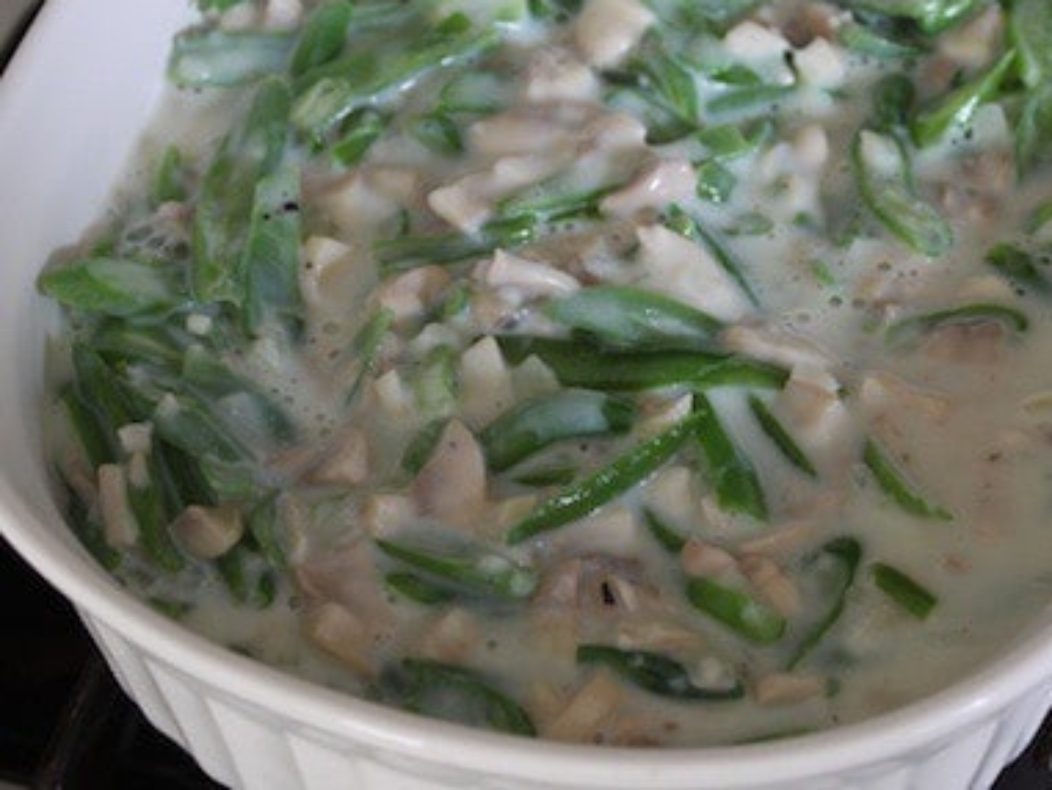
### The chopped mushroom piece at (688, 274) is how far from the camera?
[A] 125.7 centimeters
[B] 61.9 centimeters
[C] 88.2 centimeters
B

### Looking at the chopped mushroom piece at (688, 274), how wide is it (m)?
0.010 meters

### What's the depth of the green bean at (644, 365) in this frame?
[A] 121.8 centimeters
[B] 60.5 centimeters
B

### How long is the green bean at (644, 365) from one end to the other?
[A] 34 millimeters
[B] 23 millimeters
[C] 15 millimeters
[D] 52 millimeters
D

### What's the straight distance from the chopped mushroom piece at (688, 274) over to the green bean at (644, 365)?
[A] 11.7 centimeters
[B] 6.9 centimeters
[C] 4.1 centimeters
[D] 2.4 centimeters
D

